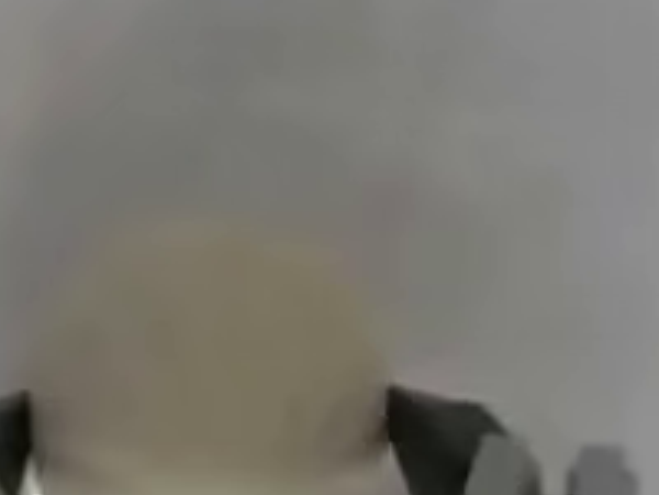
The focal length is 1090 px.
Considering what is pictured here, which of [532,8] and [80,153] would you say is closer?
[80,153]

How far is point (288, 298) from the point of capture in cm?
23.3

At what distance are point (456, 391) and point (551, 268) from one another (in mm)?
36

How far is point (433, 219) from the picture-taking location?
0.249 meters

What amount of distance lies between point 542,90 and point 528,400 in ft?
0.233

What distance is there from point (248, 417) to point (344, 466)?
0.074ft

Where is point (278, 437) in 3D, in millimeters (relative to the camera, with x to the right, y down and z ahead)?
(-12, 39, 231)

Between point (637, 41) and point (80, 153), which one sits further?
point (637, 41)

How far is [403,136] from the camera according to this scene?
244mm

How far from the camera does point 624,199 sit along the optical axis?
0.867ft

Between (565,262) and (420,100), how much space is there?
0.052 meters

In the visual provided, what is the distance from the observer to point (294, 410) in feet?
0.762

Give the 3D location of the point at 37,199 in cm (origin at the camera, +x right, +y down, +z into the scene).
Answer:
(-6.0, -1.0, 21.9)

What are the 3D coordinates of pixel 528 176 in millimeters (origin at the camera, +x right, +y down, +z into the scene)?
(44, -16, 256)

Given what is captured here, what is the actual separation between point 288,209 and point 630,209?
8.3 cm

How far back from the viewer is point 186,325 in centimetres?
22.8

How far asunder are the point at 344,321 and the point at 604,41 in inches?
3.49

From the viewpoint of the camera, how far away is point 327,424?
0.234 m

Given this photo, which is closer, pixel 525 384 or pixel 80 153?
pixel 80 153

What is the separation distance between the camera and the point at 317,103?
23.7 centimetres

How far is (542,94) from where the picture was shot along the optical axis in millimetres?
254
